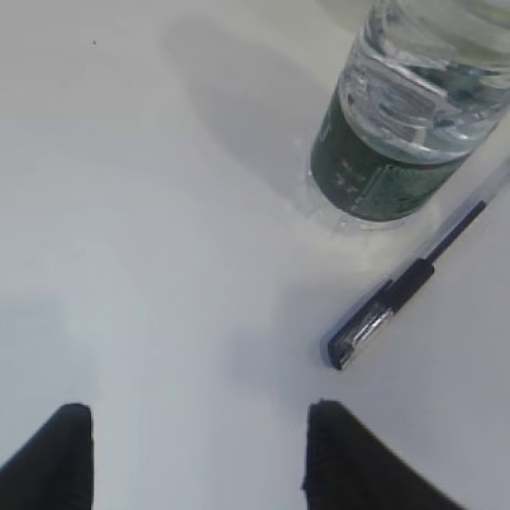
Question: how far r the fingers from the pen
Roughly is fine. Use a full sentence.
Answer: From the fingertips, the distance to the pen comes to 20 cm.

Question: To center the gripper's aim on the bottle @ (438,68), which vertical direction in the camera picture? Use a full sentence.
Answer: In this camera frame, the fingers aim at the bottle @ (438,68) once they move up.

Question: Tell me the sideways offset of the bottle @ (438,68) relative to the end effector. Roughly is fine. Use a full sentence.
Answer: The side-to-side move that centers the gripper on the bottle @ (438,68) is 8 cm to the right.

